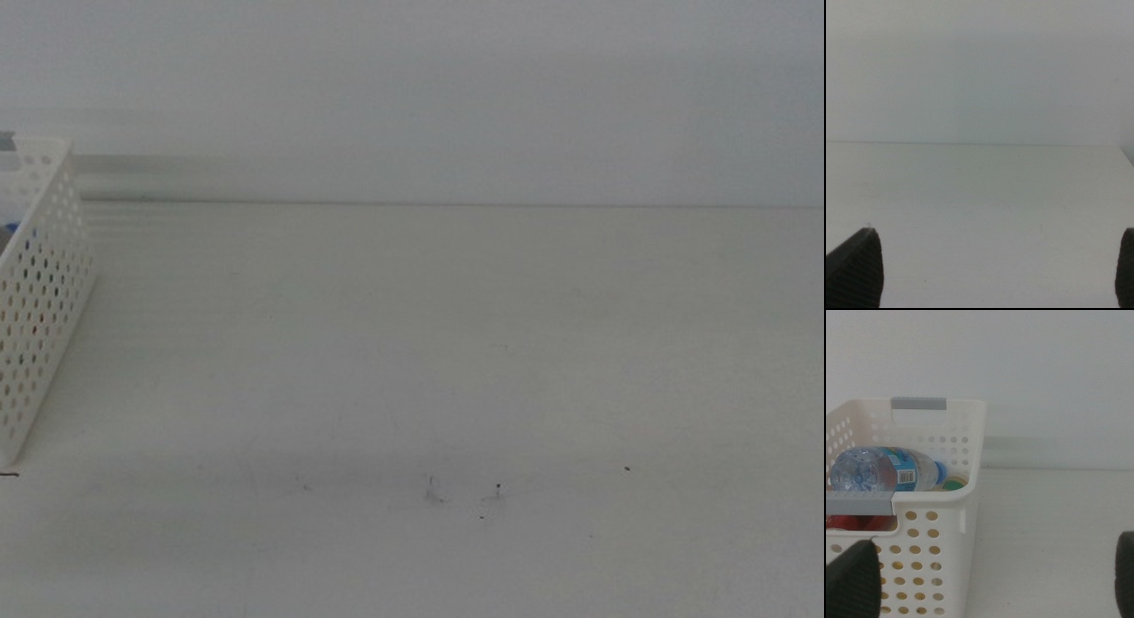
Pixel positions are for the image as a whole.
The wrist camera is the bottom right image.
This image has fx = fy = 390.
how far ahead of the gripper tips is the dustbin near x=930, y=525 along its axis 13.4 cm
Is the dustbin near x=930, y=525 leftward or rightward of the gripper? left
